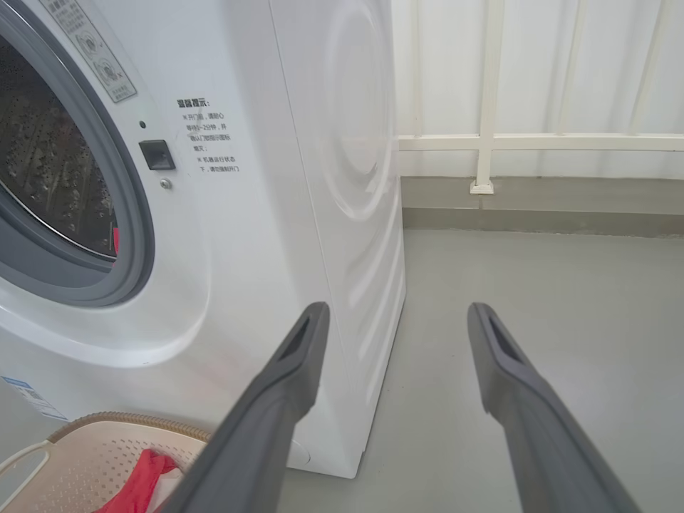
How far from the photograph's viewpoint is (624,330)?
65.8 centimetres

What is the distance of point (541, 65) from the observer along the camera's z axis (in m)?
1.022

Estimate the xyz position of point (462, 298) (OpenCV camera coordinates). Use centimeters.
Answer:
(29.9, 10.3, 83.2)

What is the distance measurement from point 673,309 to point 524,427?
0.943 metres

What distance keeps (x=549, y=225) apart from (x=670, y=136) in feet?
1.387

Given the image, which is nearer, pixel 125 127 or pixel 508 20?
pixel 125 127

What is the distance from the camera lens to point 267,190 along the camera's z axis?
10.35 inches

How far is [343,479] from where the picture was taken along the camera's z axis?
0.513 metres

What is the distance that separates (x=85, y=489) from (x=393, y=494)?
1.488 ft

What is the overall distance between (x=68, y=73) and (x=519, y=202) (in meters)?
1.103

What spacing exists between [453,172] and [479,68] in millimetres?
342

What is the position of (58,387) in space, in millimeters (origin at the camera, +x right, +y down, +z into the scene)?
(-439, 204, 571)

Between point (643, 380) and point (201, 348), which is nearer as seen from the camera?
point (201, 348)

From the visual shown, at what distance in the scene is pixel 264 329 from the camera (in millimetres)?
344

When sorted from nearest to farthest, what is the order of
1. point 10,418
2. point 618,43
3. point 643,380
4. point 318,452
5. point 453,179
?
point 318,452 < point 643,380 < point 10,418 < point 618,43 < point 453,179

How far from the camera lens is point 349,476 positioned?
485mm

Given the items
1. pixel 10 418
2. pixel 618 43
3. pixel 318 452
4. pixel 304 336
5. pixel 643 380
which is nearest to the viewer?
pixel 304 336

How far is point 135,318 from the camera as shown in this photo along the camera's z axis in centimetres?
43.4

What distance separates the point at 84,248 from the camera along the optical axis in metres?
0.530

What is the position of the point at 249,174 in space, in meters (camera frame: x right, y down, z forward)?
(-0.063, -0.056, 0.258)

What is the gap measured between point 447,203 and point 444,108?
318 mm

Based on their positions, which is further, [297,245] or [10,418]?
[10,418]

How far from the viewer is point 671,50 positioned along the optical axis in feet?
2.836
